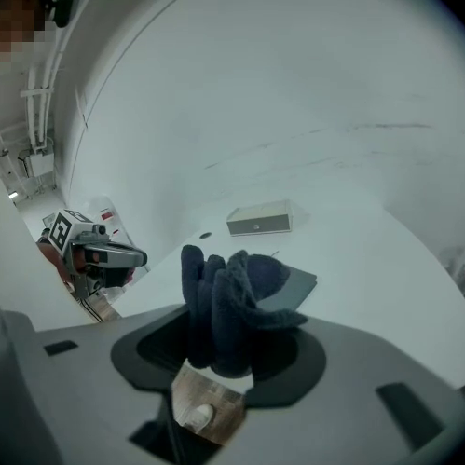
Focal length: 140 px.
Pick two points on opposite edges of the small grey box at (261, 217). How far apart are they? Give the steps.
Real size ≈ 24.3 cm
Edge pixels: (226, 220), (290, 215)
Size in pixels = √((290 - 226)² + (220 - 215)²) = 64 px
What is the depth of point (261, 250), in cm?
43.1
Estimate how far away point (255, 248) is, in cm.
45.1
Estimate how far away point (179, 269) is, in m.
0.482
